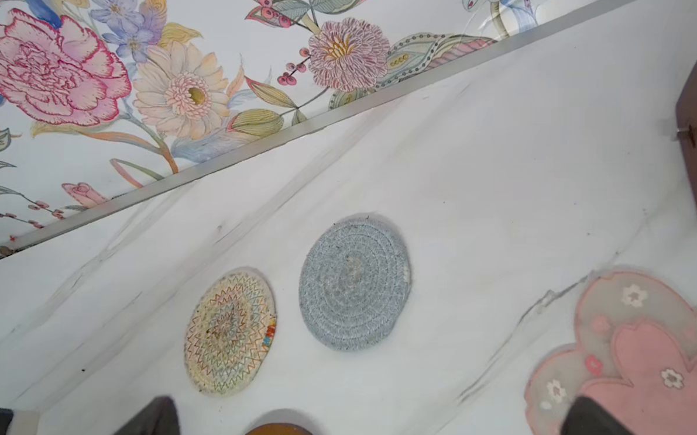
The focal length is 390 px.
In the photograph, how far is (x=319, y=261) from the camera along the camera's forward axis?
36.0 centimetres

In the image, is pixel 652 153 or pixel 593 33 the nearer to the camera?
pixel 652 153

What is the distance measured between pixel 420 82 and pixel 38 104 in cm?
43.3

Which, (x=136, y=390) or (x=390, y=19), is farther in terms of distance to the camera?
(x=136, y=390)

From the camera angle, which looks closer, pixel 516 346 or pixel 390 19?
pixel 516 346

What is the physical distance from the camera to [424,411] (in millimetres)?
276

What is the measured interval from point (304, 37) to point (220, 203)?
7.81 inches

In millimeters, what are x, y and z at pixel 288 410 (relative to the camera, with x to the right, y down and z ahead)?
(-47, 144, 325)

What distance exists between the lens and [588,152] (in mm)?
288

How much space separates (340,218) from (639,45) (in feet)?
0.933

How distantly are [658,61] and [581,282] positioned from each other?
0.585ft

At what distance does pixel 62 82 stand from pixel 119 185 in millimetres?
178

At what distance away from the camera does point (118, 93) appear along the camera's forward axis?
17.77 inches

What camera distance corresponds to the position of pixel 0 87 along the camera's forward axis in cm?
43.9

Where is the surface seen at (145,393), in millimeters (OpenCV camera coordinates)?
(-196, 159, 403)

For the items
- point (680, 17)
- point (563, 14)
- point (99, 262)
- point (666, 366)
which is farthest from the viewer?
point (99, 262)

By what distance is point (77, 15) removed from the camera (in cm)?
37.4

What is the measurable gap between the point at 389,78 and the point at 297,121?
127 millimetres

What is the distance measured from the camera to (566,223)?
0.907ft

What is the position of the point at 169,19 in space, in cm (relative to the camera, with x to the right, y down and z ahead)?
(-17.1, -18.0, 37.9)

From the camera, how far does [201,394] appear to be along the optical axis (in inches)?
14.62

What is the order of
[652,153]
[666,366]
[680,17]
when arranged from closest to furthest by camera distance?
1. [666,366]
2. [652,153]
3. [680,17]

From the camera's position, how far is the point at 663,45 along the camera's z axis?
0.291 m
